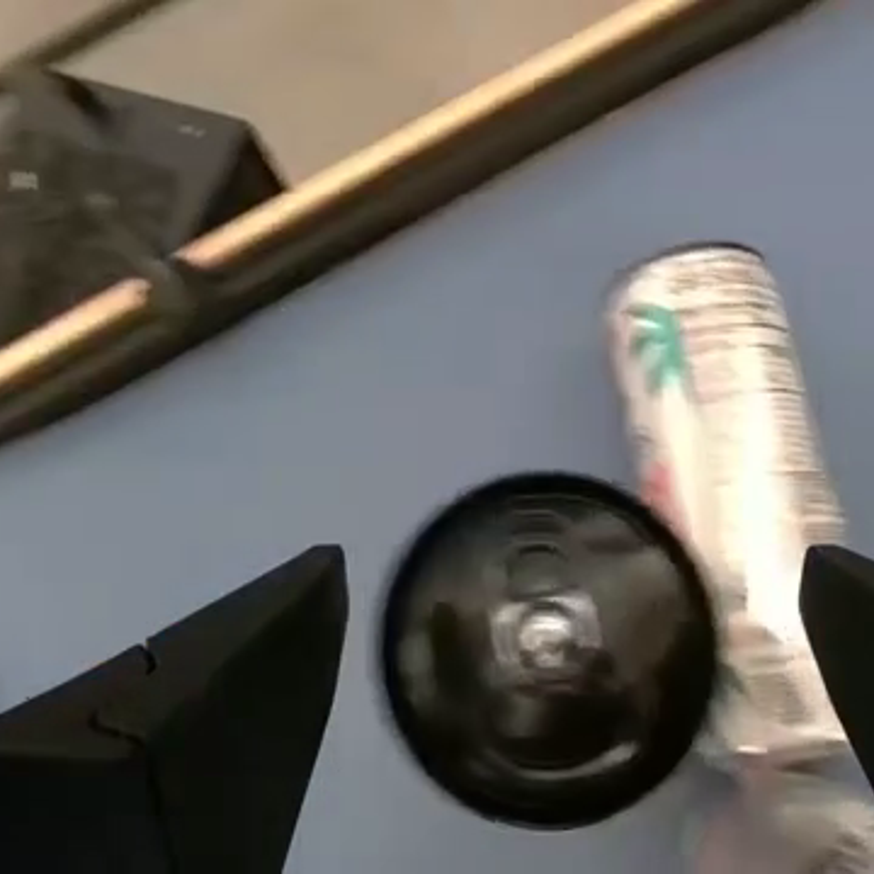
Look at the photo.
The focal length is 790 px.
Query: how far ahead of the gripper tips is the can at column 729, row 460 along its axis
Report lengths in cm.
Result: 12.1 centimeters.
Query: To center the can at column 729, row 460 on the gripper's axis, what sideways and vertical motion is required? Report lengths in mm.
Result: Right 56 millimeters and down 29 millimeters.
